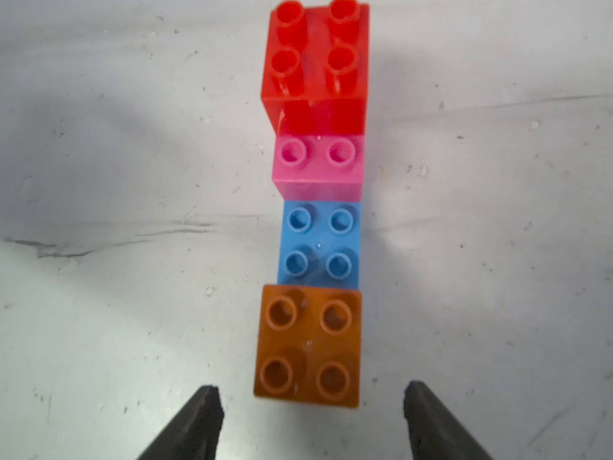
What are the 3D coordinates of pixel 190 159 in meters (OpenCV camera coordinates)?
(-0.060, -0.034, 0.153)

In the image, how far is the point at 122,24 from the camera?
0.593 ft

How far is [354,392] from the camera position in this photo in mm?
84

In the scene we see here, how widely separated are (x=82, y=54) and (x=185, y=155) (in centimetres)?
9.9

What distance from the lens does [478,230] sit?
0.127m

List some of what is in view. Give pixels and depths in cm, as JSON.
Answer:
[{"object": "light-blue brick", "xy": [318, 244], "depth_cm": 11.5}, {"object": "orange-brown brick", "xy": [309, 346], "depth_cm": 8.7}, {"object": "pink brick", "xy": [317, 166], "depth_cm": 10.1}, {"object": "red brick", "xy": [317, 54], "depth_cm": 9.0}]

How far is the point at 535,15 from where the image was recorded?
147 millimetres

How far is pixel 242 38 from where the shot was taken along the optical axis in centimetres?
16.7

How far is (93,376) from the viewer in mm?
134

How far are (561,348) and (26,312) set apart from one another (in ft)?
0.786

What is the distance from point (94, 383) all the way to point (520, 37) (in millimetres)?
254

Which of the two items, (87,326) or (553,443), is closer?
(553,443)

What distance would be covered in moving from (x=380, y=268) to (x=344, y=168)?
51 millimetres

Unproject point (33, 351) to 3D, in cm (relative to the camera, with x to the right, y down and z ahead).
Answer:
(-13.0, 5.4, 14.1)

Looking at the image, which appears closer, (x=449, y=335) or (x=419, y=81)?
(x=449, y=335)

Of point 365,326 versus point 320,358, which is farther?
point 365,326

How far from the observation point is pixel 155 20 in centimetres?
17.8

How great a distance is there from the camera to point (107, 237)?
0.149 meters
